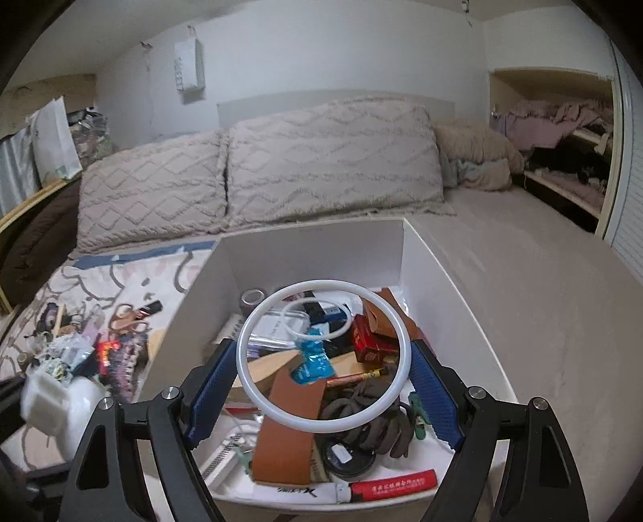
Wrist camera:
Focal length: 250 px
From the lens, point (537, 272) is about 379 mm away.
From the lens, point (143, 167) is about 605 mm away.
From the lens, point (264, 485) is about 140 mm away.
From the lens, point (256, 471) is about 141 mm away.
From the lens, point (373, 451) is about 166 mm away.
